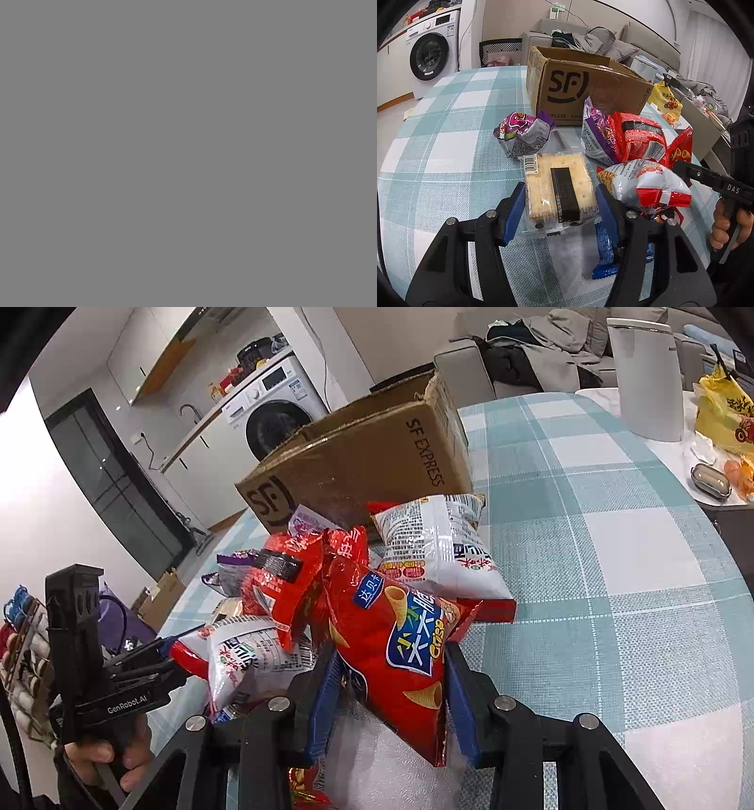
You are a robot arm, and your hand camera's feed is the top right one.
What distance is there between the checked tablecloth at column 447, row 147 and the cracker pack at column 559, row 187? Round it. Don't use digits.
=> Seven inches.
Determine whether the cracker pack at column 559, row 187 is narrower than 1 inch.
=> No.
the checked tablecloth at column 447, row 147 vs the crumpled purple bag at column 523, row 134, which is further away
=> The checked tablecloth.
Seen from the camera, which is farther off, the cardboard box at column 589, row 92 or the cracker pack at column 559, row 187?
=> The cardboard box.
